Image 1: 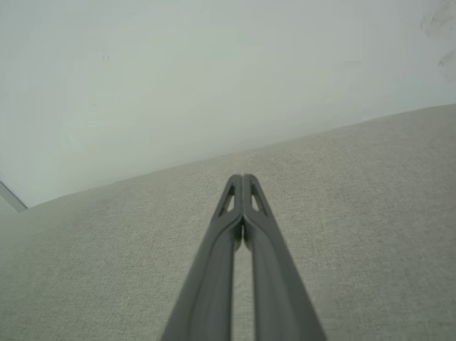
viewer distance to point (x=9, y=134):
73.8 centimeters
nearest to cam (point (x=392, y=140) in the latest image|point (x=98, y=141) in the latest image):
Point (x=392, y=140) in the latest image
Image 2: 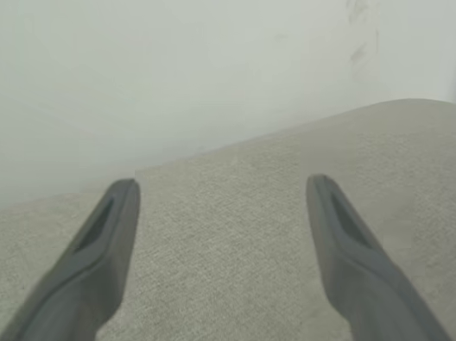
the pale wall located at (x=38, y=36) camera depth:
42.5 centimeters
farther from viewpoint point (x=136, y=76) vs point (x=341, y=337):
Point (x=136, y=76)
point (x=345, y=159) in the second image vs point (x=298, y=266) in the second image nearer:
Point (x=298, y=266) in the second image
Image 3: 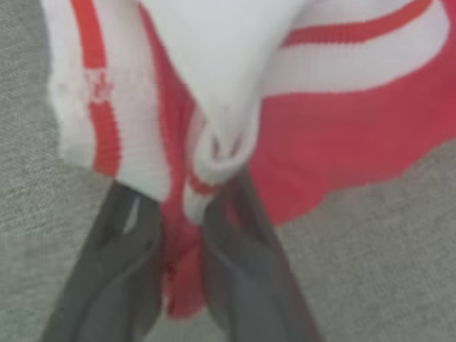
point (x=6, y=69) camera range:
15.5 centimeters
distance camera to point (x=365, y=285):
15.3 centimeters
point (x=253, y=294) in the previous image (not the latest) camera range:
21.9 centimeters
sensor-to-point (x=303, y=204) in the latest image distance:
14.5 centimeters
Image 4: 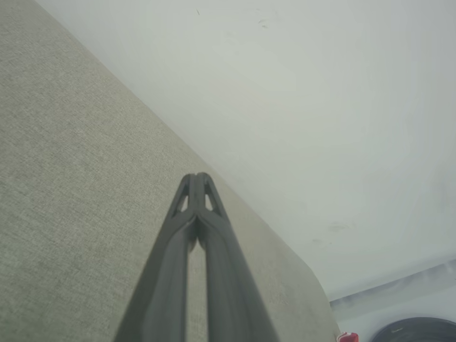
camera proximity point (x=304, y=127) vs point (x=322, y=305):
Point (x=322, y=305)
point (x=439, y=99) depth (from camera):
61.5 centimeters
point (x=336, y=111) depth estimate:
61.6 centimeters
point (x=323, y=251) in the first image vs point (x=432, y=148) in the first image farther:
Point (x=432, y=148) in the first image
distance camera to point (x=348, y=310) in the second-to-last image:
15.2 centimeters
